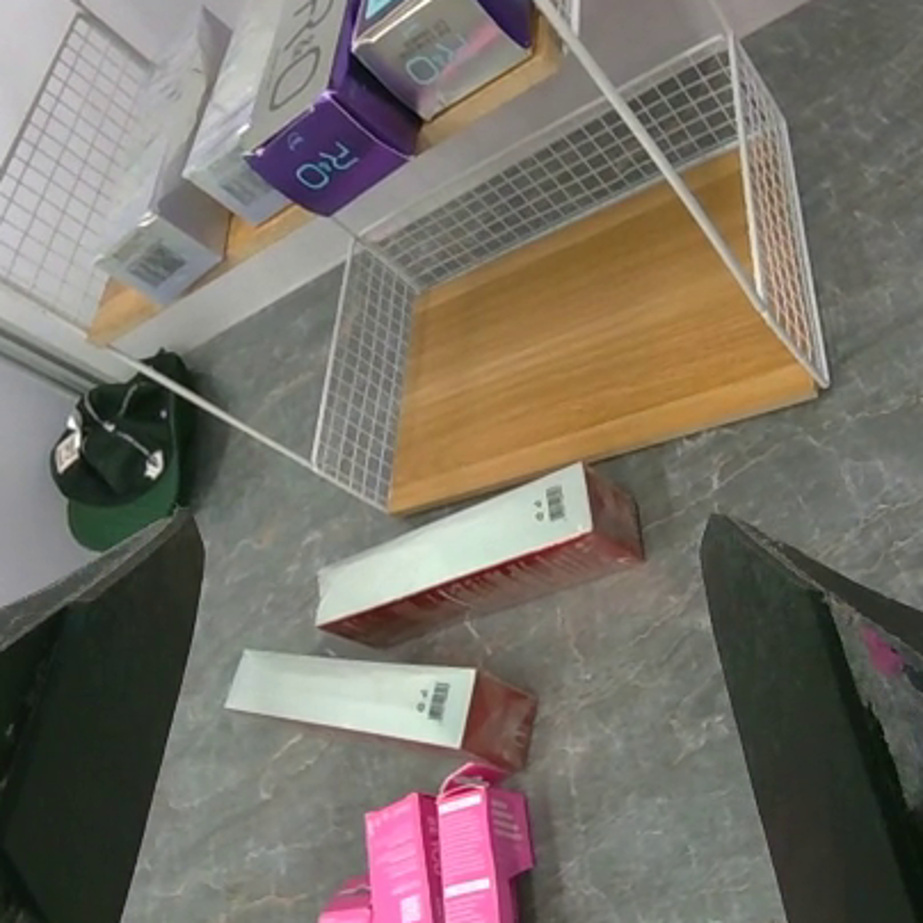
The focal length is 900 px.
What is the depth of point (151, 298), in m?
0.40
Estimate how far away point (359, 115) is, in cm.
29.3
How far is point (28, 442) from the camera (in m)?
0.94
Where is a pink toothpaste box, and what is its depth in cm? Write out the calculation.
Position in the image: (483, 819)
Opposite edges: (442, 866), (533, 861)
Size in the image = √((533 − 442)² + (866 − 861)²) = 91 px
True size ≈ 4.6 cm
Depth = focal length × true size / size in the image = 900 × 4.6 / 91 = 45.5 cm
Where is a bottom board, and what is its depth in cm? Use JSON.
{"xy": [611, 339], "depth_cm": 55.0}
